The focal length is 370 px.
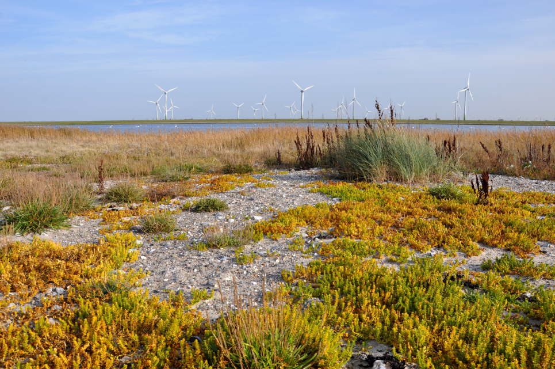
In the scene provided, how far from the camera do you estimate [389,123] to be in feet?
41.3

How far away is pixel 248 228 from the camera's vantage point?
6938 mm

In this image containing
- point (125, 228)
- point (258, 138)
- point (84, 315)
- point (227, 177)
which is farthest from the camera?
point (258, 138)

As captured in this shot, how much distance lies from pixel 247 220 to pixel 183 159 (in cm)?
1007

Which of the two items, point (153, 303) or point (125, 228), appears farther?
point (125, 228)

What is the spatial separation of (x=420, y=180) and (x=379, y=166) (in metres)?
1.45

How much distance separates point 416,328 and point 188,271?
3298mm

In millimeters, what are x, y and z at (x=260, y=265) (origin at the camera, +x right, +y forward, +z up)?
(-270, 5805, -1270)

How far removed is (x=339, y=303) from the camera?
4.54m

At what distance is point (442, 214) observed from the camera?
8.01m

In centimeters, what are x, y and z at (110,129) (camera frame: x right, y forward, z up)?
(-1352, 2994, 446)

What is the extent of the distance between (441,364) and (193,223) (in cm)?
568

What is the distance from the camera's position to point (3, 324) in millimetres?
3955

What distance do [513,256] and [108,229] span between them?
23.4 feet

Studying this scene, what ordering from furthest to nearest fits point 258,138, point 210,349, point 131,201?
point 258,138 → point 131,201 → point 210,349

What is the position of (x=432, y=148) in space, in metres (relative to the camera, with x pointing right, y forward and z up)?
(5.22, 12.49, 1.20)

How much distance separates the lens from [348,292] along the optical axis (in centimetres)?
475

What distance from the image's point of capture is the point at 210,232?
22.3 feet

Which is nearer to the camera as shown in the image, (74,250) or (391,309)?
(391,309)

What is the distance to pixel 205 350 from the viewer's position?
3479mm

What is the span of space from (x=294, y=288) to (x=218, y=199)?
4874 millimetres

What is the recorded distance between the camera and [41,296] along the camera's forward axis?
4676 millimetres
